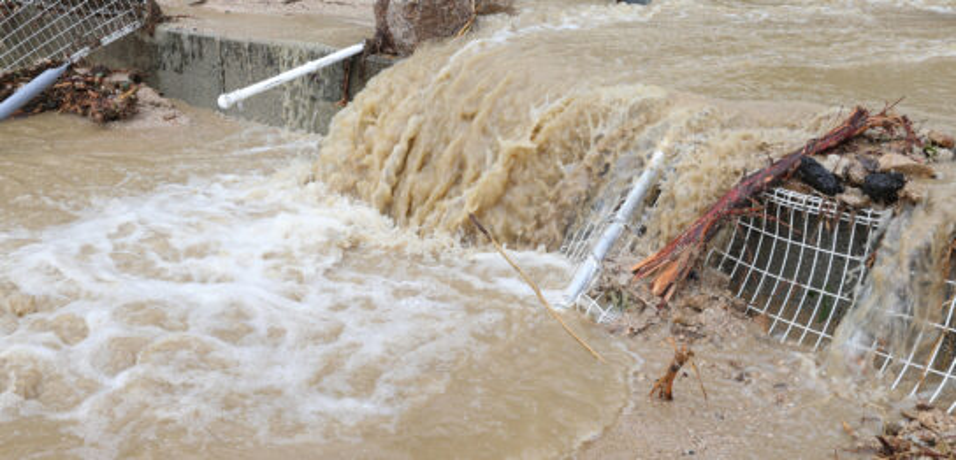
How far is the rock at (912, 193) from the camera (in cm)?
285.2
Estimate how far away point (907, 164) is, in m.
2.994
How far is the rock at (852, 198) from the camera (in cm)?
297.3
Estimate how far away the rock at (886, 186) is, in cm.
292.8
